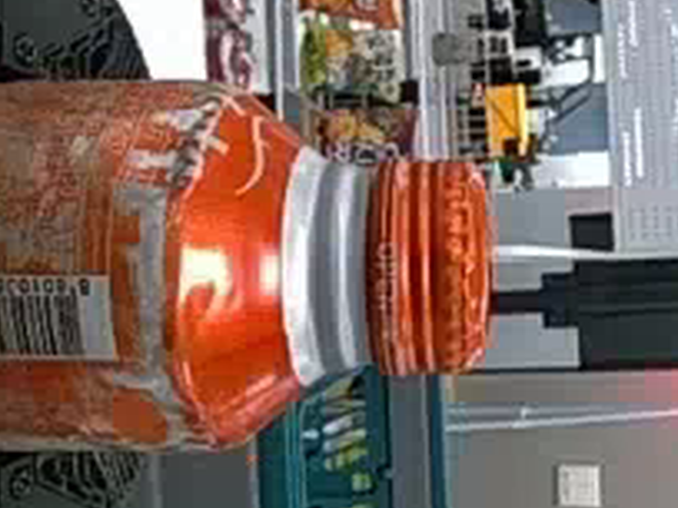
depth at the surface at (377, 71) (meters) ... 1.54
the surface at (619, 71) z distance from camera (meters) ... 1.42
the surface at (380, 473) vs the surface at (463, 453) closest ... surface at (380, 473)
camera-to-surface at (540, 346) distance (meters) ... 2.19
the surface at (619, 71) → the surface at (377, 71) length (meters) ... 0.50
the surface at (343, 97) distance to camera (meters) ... 1.53
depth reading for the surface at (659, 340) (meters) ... 1.44
